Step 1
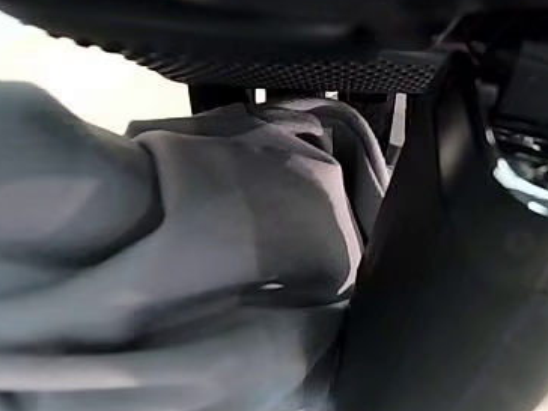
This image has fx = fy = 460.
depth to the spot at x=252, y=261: 8.2 centimeters
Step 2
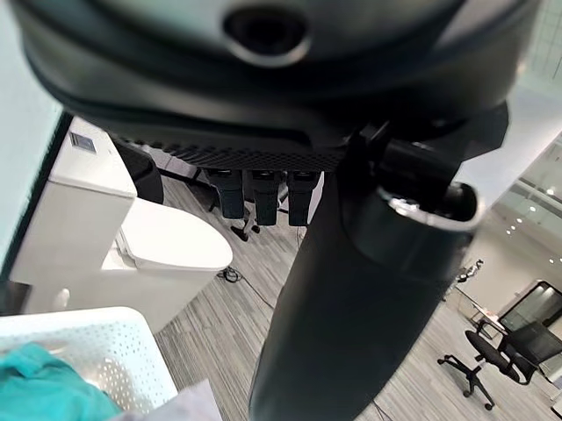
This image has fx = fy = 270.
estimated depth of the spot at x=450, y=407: 162.3 centimeters
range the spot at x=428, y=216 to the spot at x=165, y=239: 83.6 centimeters
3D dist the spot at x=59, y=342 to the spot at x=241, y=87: 47.8 centimeters
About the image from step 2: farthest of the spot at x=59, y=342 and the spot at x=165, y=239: the spot at x=165, y=239
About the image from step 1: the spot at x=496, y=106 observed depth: 6.1 centimeters
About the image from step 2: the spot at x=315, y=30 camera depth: 4.7 centimeters
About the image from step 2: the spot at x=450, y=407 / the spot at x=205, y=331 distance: 158.1 centimeters
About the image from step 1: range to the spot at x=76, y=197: 9.0 centimeters
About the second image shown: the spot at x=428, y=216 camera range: 6.6 centimeters
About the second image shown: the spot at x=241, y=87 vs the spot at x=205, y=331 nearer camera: the spot at x=241, y=87
